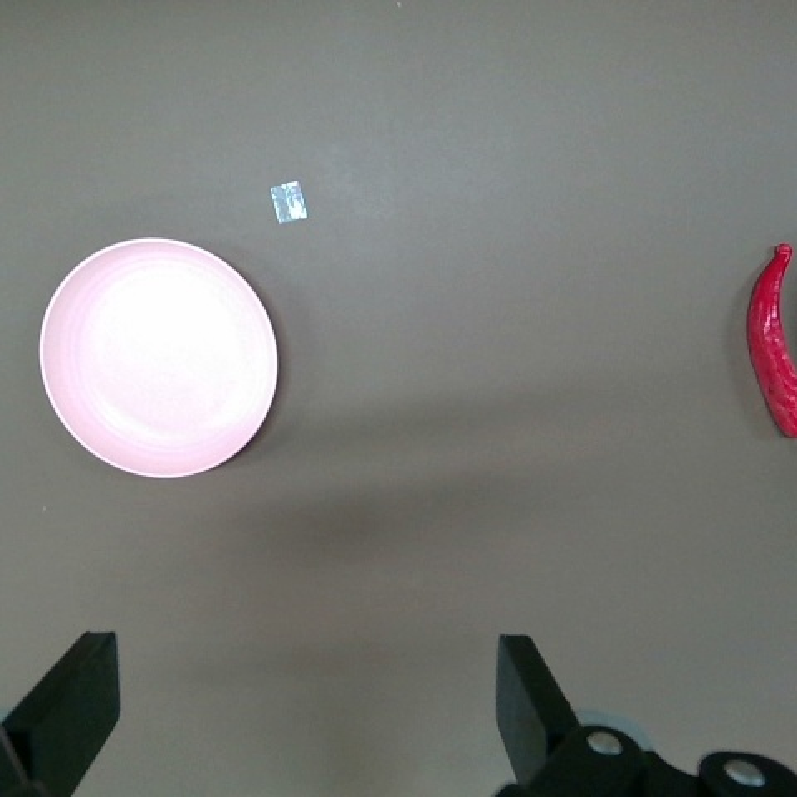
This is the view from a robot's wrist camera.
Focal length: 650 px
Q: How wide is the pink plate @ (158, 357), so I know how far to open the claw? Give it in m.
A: 0.195
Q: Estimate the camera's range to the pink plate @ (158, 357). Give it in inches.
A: 21.7
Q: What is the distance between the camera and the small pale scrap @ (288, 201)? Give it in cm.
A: 52.8
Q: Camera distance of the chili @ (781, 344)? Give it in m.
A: 0.519
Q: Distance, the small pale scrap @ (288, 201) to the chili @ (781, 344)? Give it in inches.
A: 16.5
